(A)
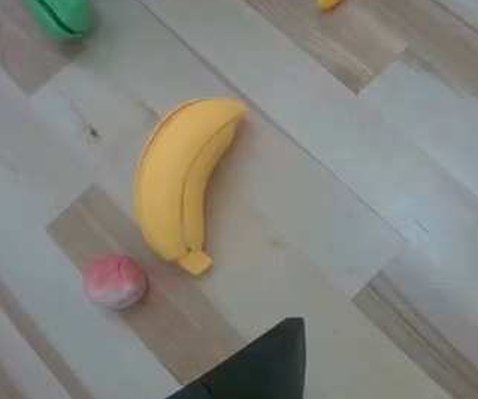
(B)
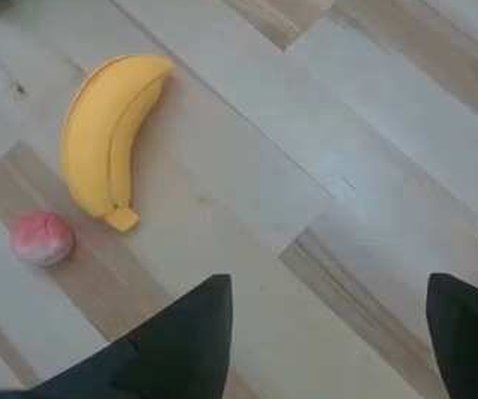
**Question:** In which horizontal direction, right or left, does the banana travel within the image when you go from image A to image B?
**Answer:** left

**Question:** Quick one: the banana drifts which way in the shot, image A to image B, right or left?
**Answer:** left

